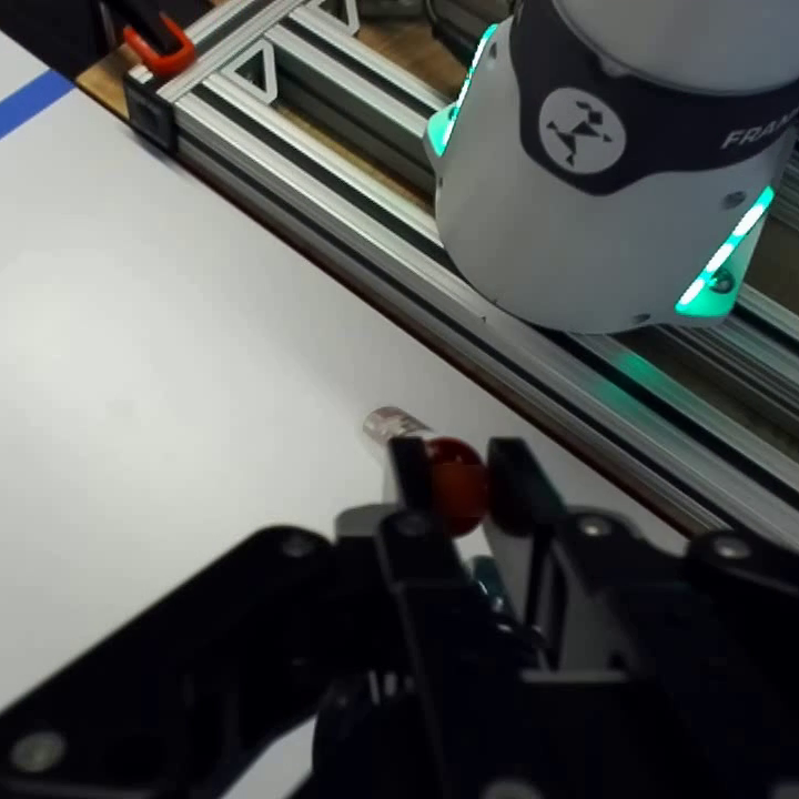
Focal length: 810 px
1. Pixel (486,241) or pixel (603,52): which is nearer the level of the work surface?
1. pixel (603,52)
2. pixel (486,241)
2
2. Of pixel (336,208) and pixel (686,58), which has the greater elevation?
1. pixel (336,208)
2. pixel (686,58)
2
